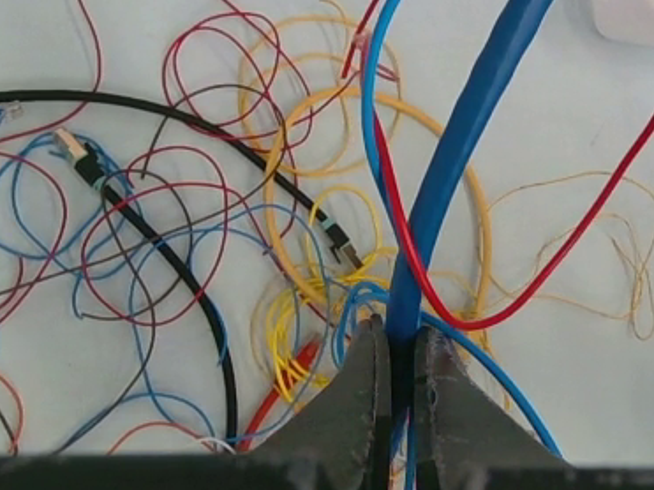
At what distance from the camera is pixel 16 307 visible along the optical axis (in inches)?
16.34

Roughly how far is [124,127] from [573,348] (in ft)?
1.160

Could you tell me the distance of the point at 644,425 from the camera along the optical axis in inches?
20.25

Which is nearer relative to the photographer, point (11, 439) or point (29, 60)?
point (11, 439)

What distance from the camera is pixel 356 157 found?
485mm

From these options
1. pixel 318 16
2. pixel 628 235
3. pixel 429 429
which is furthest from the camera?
pixel 628 235

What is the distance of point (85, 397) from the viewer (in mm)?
417

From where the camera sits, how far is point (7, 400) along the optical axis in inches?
15.99

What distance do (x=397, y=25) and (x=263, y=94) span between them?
0.390 ft

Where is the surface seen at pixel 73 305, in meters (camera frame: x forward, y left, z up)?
(0.420, 0.146, -0.036)

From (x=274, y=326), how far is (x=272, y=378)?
3.2cm

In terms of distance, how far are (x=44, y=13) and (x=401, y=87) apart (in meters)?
0.235

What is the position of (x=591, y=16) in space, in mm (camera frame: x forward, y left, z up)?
(561, -224, 194)

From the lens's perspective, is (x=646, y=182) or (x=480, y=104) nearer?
(x=480, y=104)

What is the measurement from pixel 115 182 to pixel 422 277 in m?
0.350

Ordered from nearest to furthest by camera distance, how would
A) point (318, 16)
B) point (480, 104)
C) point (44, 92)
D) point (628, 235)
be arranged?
point (480, 104), point (44, 92), point (318, 16), point (628, 235)

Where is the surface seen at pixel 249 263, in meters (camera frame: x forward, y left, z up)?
(0.453, 0.049, -0.012)

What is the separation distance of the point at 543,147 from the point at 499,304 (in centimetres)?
13.3

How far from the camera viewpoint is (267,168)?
0.463 metres

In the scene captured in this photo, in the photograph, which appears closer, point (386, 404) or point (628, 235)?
point (386, 404)

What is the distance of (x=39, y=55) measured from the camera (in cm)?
44.1

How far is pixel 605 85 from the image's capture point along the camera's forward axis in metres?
0.555

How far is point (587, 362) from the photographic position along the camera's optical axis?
510 millimetres
